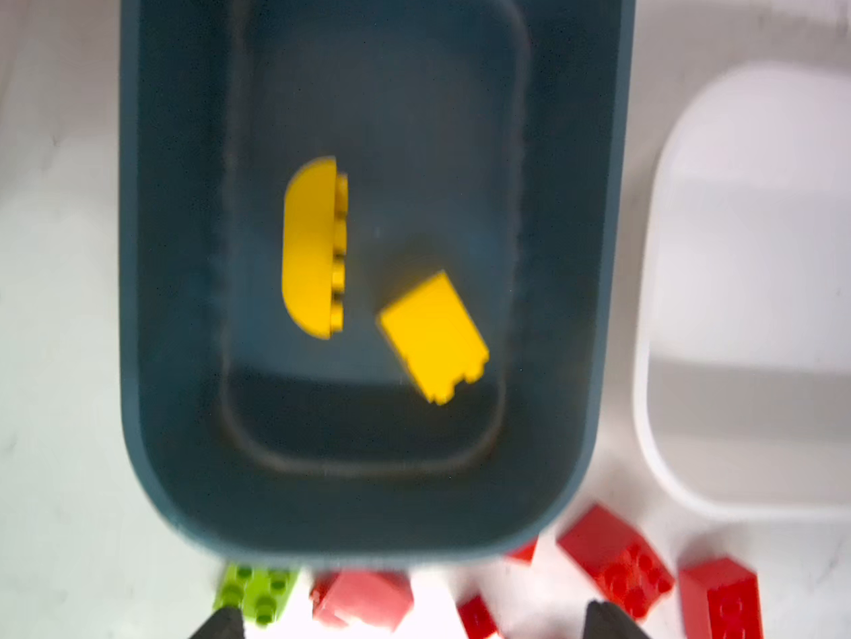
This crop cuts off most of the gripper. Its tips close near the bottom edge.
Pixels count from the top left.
Guess how far the small yellow lego at <428, 325> is from the lens. (Unit: cm) Reply in plain English. Maybe 18.7cm.
How distant is the lime green brick at <253, 590> from the gripper fingertips? (Unit: cm) Reply in plain English. 14.5cm from the fingertips.
If the end effector should aim straight at the small yellow lego at <428, 325>, what in-plane move is needed? (Unit: cm) Reply in plain English. It needs 0.4cm right and 2.0cm up.
